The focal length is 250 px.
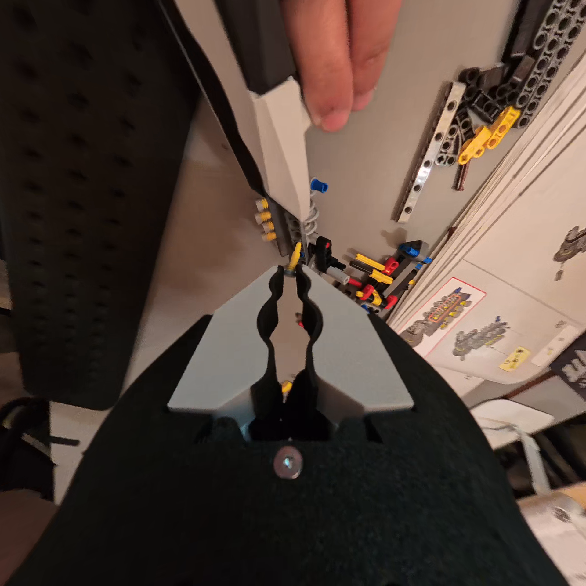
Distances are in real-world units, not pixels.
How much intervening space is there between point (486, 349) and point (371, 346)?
10.86 inches

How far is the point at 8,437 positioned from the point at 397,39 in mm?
1302

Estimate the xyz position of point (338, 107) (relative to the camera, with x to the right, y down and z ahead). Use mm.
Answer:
(17, -68, 90)

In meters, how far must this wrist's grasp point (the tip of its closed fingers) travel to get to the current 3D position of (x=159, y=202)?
0.107

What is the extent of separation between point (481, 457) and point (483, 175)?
0.679 feet

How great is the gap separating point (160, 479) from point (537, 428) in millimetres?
632

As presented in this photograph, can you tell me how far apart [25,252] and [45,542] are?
0.224m

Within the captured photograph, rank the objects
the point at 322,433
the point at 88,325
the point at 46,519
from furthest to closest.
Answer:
the point at 46,519, the point at 322,433, the point at 88,325

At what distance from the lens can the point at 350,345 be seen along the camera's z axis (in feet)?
0.268

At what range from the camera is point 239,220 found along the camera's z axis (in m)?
0.198

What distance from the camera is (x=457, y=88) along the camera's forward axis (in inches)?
5.78

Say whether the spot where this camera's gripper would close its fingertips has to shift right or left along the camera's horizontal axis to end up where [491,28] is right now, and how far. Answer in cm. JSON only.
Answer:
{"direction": "right", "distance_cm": 11.2}

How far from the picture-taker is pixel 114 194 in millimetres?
163

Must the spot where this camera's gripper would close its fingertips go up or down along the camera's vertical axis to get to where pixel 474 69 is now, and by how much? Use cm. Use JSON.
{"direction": "up", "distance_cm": 11.4}

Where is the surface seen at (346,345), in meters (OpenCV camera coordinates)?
(0.018, 0.017, 0.082)

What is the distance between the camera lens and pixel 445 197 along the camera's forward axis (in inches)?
7.61

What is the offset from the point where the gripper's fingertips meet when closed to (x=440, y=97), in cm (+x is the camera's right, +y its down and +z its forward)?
(9.4, -10.8, 0.3)

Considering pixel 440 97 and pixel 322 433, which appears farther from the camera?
pixel 322 433

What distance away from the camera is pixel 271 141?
8.7 centimetres

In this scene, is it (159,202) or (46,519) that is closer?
(159,202)

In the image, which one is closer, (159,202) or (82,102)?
(82,102)

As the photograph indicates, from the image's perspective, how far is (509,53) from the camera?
14.1cm

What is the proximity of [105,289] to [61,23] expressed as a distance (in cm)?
16.2

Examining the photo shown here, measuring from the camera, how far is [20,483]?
74.9cm

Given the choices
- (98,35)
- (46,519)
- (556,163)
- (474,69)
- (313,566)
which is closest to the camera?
(313,566)

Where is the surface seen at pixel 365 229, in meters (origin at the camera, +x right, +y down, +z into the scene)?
(0.061, -0.053, 0.206)

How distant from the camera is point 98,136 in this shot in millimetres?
144
